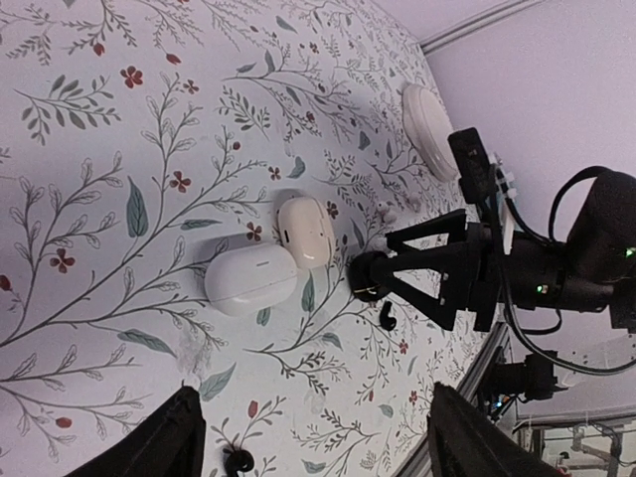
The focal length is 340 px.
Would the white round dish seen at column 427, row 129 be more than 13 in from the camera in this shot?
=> Yep.
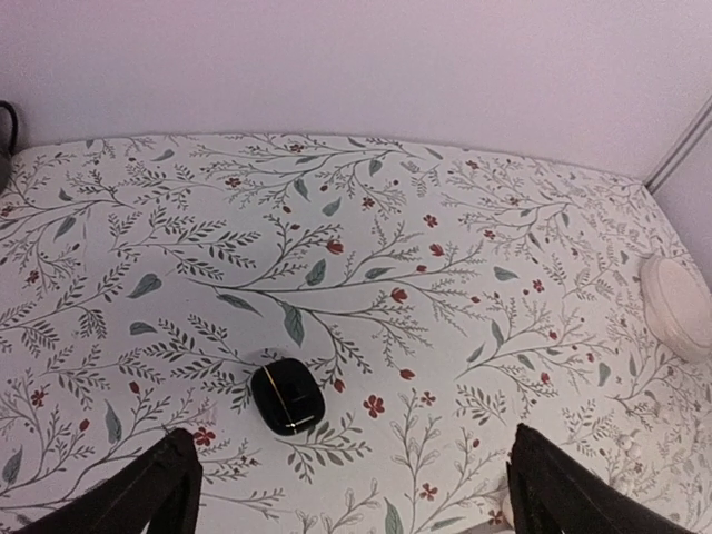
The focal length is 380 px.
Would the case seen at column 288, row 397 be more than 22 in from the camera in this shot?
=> Nope.
